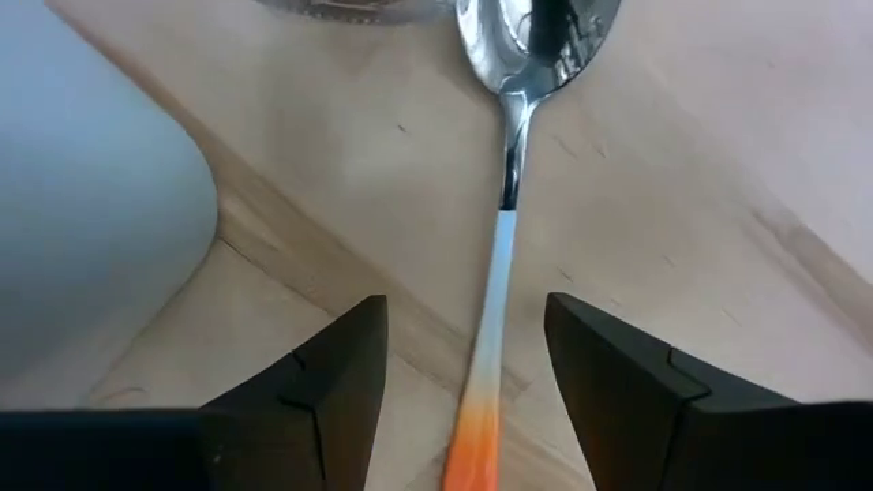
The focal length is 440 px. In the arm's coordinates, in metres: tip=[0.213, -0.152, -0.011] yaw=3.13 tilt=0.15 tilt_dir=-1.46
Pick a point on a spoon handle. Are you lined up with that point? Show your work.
Spoon handle: pixel (486, 368)
Spot straight below the gripper: (477, 319)
Offset right in the image ≈ 0.003 m
Offset up in the image ≈ -0.013 m
Image right, in the arm's axes = (cos(yaw), sin(yaw)) = (cos(3.13), sin(3.13)) = (-1.000, 0.012)
Image up, in the arm's axes = (-sin(yaw), cos(yaw)) = (-0.012, -1.000)
Move = offset right · image right + offset up · image up = 0.003 · (-1.000, 0.012) + (-0.013) · (-0.012, -1.000) = (-0.003, 0.013) m
Target = tip + move = (0.213, -0.152) + (-0.003, 0.013) = (0.210, -0.139) m
Length of the move = √((-0.003)² + 0.013²) = 0.013 m
Lined up (within 0.02 m)? 0.013 < 0.02, so yes
